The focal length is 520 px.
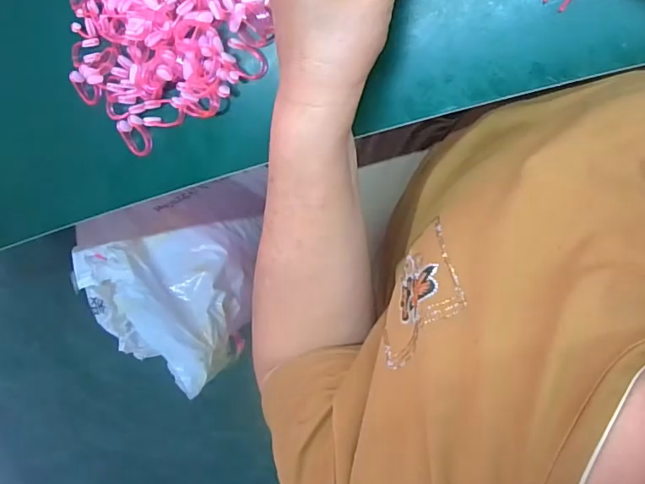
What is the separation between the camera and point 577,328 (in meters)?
0.191

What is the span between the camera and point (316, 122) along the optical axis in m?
0.299

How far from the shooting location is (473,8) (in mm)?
309

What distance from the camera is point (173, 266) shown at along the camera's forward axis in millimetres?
883

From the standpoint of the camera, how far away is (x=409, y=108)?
343mm

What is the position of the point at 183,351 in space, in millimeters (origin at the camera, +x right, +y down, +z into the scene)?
(-228, 177, 808)

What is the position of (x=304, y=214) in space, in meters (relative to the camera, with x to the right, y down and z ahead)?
(-0.012, -0.017, 0.330)

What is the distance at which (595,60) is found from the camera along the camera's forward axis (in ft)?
0.972

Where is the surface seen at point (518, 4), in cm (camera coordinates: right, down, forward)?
(12.6, -15.8, 30.0)

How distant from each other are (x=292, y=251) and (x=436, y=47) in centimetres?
16.7

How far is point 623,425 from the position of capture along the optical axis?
15.9cm

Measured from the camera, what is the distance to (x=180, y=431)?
167.3cm

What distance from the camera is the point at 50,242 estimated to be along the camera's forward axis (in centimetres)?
154.5

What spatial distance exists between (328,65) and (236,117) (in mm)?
126
